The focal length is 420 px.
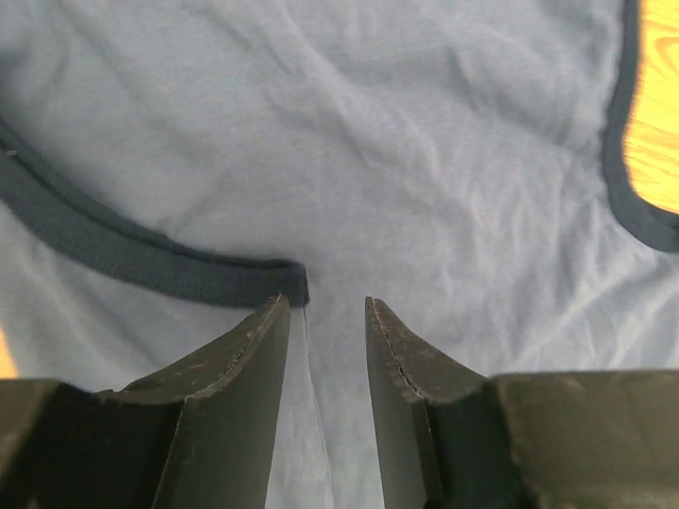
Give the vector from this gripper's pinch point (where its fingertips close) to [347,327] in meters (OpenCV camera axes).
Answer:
(0.008, 0.016, 0.053)

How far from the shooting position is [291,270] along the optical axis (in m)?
0.187

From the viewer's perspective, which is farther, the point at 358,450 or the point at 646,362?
the point at 646,362

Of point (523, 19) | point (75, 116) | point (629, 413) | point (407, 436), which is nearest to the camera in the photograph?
point (629, 413)

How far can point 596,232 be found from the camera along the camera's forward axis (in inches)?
9.71

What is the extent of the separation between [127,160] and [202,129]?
0.031 m

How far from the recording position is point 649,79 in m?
0.241

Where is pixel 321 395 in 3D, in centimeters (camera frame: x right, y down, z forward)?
(-1.0, 6.6, 20.4)

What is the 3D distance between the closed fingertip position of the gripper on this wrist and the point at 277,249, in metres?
0.047

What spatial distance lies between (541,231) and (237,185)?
16.8 centimetres

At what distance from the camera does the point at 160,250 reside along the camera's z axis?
16.8 cm

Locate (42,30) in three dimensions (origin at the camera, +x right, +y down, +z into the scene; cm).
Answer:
(-10.5, -8.0, 14.4)

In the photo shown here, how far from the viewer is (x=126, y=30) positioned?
0.497 feet

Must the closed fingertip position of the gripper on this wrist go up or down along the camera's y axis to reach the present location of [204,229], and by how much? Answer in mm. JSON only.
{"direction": "up", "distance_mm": 29}

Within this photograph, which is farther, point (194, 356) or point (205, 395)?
point (194, 356)

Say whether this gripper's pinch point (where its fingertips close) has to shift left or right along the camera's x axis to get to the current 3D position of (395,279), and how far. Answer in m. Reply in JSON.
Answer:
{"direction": "right", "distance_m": 0.032}

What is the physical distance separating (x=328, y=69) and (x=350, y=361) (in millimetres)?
136

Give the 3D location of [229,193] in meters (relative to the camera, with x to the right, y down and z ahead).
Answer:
(-0.047, -0.028, 0.174)

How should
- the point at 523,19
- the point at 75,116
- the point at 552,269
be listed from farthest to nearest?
1. the point at 552,269
2. the point at 523,19
3. the point at 75,116

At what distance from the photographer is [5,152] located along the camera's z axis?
0.477 ft

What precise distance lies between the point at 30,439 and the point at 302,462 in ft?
0.638

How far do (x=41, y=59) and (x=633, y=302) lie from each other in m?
0.337

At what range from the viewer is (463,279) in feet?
0.722

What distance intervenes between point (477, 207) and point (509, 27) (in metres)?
0.090

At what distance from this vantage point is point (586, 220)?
242 millimetres

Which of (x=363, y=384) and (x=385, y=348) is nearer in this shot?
(x=385, y=348)

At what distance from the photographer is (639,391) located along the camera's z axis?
0.106 feet
